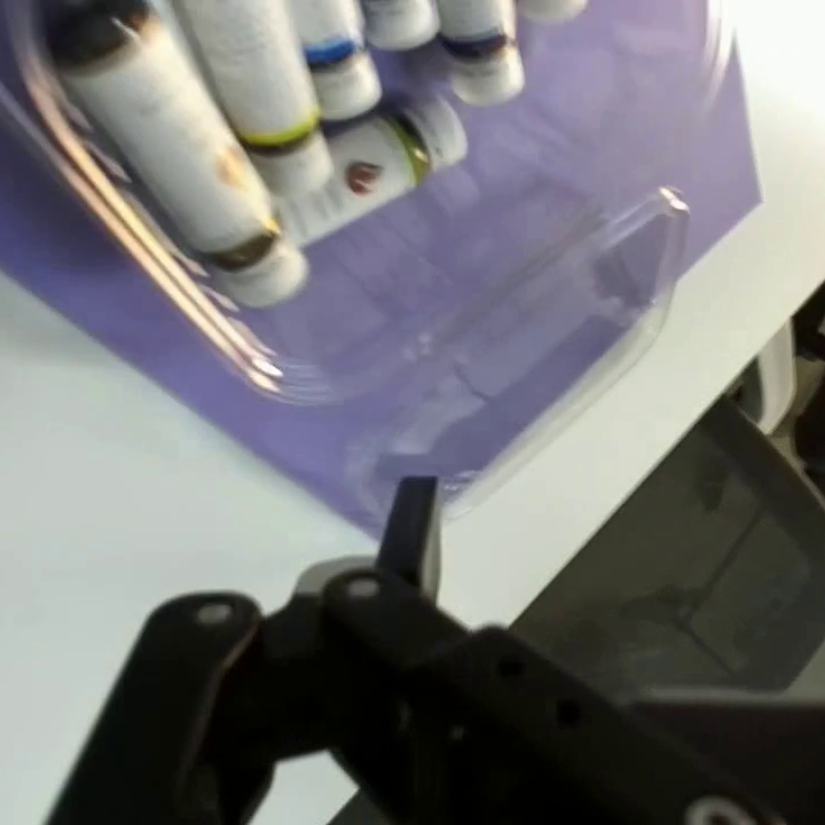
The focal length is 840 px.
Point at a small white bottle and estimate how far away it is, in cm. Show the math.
Pixel: (409, 141)
Endpoints: (348, 130), (387, 203)
Apparent size = √((387 − 348)² + (203 − 130)²) = 83 px
Physical size ≈ 2.4 cm
Depth = focal length × physical size ÷ apparent size = 840 × 2.4 ÷ 83 = 24.3 cm
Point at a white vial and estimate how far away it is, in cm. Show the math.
Pixel: (480, 64)
Endpoints: (448, 55), (515, 44)
Apparent size = √((515 − 448)² + (55 − 44)²) = 68 px
Physical size ≈ 2.1 cm
Depth = focal length × physical size ÷ apparent size = 840 × 2.1 ÷ 68 = 25.9 cm
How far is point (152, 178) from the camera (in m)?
0.193
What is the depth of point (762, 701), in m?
0.097
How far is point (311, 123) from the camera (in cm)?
22.8
